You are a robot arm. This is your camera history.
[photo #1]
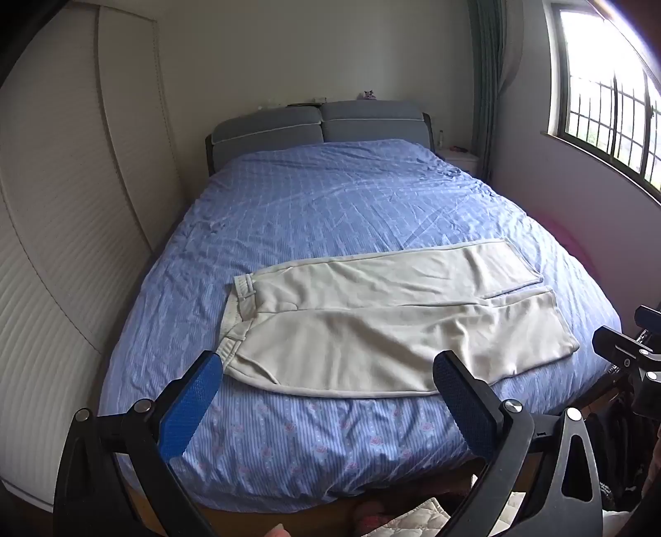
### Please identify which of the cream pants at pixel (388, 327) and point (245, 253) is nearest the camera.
cream pants at pixel (388, 327)

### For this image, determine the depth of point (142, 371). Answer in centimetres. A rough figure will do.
50

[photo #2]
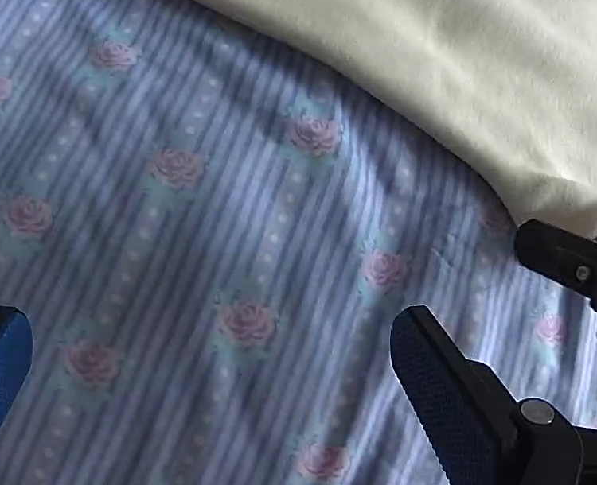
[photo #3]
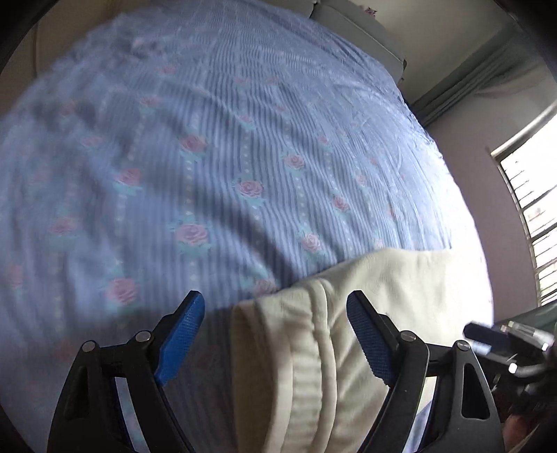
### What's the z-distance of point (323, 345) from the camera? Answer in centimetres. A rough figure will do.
12

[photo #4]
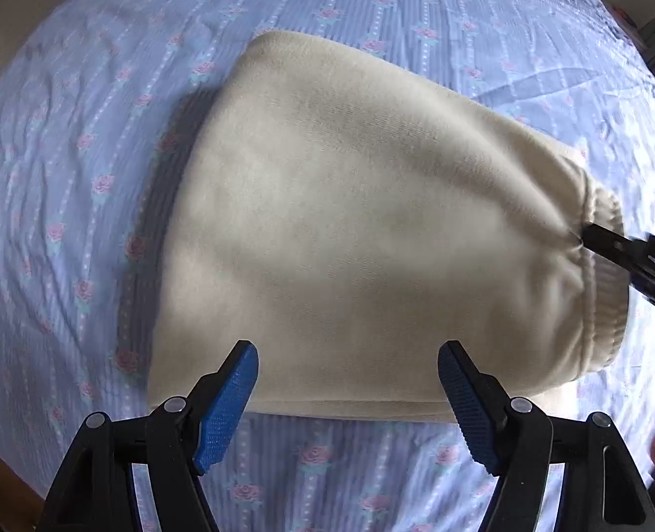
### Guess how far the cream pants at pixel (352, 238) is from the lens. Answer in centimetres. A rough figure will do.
15

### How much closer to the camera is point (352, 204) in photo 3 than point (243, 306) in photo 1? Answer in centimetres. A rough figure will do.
39

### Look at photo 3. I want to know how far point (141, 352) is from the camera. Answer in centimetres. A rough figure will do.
6

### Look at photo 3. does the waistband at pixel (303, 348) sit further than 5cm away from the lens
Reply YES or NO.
YES.

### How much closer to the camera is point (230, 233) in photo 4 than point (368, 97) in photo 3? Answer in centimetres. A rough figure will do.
36

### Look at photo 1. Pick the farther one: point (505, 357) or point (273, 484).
point (505, 357)

